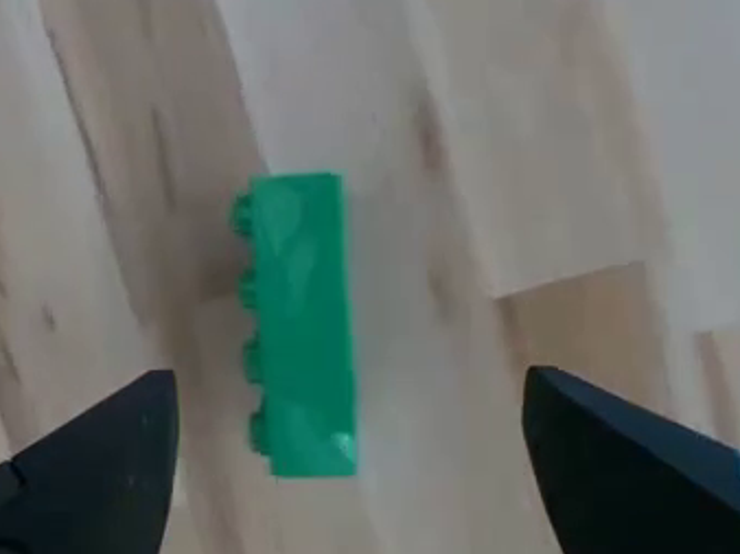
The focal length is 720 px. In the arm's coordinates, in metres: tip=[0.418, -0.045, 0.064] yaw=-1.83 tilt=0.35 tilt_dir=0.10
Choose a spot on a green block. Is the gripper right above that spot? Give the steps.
Green block: pixel (290, 211)
Going straight down, the gripper lands at: (367, 342)
Offset right in the picture ~ -0.015 m
Offset up in the picture ~ 0.030 m
Picture right, in the arm's axes = (cos(yaw), sin(yaw)) = (cos(-1.83), sin(-1.83)) = (-0.256, -0.967)
Picture up, in the arm's axes = (-sin(yaw), cos(yaw)) = (0.967, -0.256)
Move = offset right * picture right + offset up * picture up = -0.015 * (-0.256, -0.967) + 0.030 * (0.967, -0.256) = (0.033, 0.007) m
Goal = tip + move = (0.418, -0.045) + (0.033, 0.007) = (0.451, -0.038) m
Length of the move = sqrt(0.033**2 + 0.007**2) = 0.034 m
Lined up (within 0.02 m)? 0.034 >= 0.02, so no
